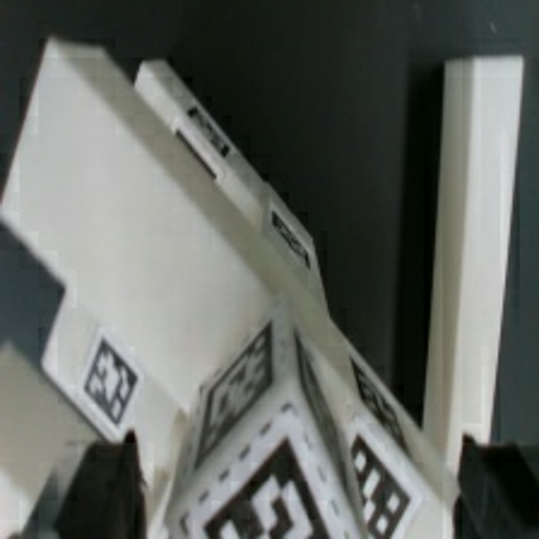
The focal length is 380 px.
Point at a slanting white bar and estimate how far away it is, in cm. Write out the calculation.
Position in the image: (482, 97)
Endpoints: (436, 261), (503, 265)
Size in pixels = sqrt((503 - 436)^2 + (265 - 261)^2) = 67 px
Actual size ≈ 3.0 cm
Distance from the camera = focal length * actual size / size in pixels = 380 * 3.0 / 67 = 17.0 cm
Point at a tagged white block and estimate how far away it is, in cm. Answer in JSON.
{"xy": [160, 87], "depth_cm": 16.1}
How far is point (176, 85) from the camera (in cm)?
17.8
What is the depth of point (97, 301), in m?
0.10
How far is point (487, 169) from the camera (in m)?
0.17
